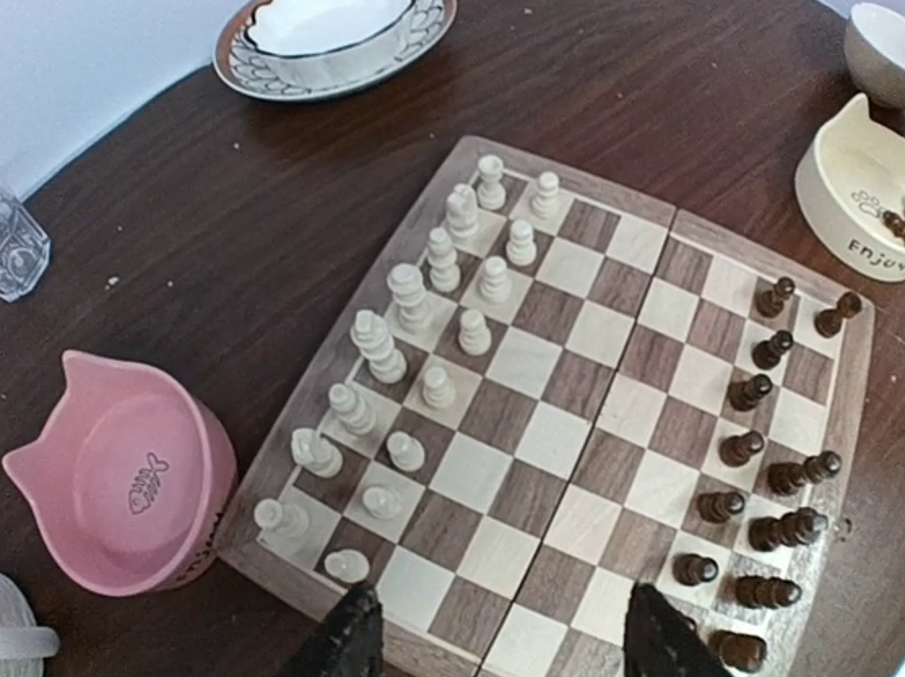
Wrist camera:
**Question:** How much space is there between your fingertips and the pink cat-eared bowl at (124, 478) (centimeters)?
**Answer:** Approximately 27.6 centimeters

**Question:** How much more must the gripper move forward for its fingers to be level with the board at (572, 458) (centimeters)?
**Answer:** Approximately 14.1 centimeters

**Question:** State the lateral offset of the board with respect to the gripper tips. Use centimeters.
**Answer:** Right by 3.2 centimeters

